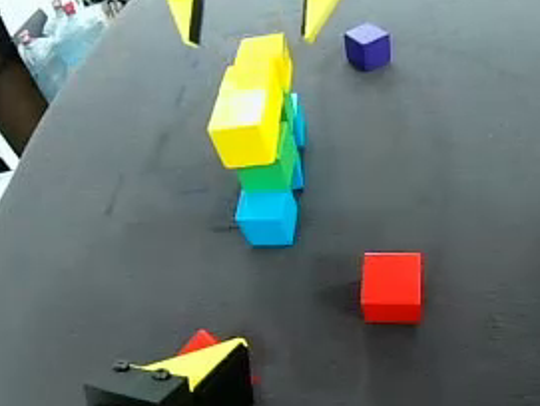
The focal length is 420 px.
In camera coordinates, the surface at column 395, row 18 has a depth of 41.3 cm.
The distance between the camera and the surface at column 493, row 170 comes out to 26.3 cm.
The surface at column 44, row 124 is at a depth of 47.0 cm.
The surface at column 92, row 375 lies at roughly 25.5 cm from the camera.
